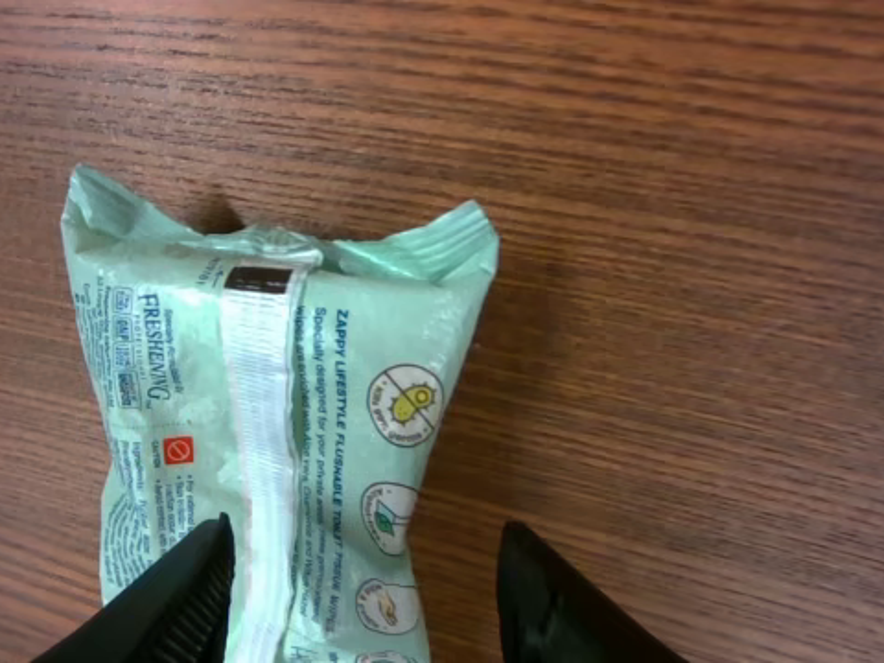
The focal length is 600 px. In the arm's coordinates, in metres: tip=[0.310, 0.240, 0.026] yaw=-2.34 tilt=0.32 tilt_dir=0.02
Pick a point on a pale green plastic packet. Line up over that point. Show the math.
Pale green plastic packet: pixel (192, 304)
Going straight down, the gripper lands at: (404, 453)
Error right in the picture ≈ -0.030 m
Error up in the picture ≈ 0.038 m
Picture right, in the arm's axes = (cos(yaw), sin(yaw)) = (cos(-2.34), sin(-2.34)) = (-0.696, -0.718)
Picture up, in the arm's axes = (-sin(yaw), cos(yaw)) = (0.718, -0.696)
Move = error right × picture right + error up × picture up = -0.030 × (-0.696, -0.718) + 0.038 × (0.718, -0.696) = (0.048, -0.005) m
Goal = tip + move = (0.310, 0.240) + (0.048, -0.005) = (0.358, 0.235) m
Length of the move = √(0.048² + (-0.005)²) = 0.048 m
Lined up already (within 0.02 m)? 0.048 ≥ 0.02, so no
